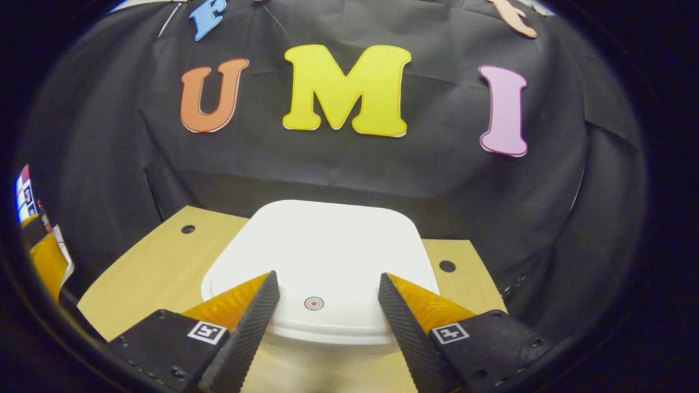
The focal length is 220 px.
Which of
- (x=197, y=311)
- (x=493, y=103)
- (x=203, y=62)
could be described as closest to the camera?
(x=197, y=311)

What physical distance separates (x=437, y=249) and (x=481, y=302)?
0.862 ft

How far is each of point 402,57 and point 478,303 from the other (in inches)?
30.08

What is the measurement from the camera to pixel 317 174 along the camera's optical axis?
1.971 feet

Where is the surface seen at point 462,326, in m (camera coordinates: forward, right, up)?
(0.067, 0.054, -0.066)

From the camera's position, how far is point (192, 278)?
388 millimetres

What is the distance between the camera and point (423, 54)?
16.70 inches

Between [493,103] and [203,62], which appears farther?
[203,62]

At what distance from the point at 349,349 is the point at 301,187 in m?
0.55

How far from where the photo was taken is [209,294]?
4.83 inches

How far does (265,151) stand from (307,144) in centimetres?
13.6

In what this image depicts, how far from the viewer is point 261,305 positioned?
103mm

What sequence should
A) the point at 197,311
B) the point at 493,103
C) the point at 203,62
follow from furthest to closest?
the point at 203,62 → the point at 493,103 → the point at 197,311

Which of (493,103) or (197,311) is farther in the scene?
(493,103)

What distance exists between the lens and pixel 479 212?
1.961 feet

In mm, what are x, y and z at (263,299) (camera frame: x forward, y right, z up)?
(110, -53, -74)

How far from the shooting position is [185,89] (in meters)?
0.50

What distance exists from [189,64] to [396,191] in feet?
3.09

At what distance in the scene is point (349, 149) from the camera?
0.56 metres

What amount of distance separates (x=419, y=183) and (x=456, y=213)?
0.18m

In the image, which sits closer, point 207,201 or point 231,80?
point 231,80

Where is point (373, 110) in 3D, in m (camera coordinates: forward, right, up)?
(0.514, 0.067, 0.257)

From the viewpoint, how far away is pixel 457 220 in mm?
629
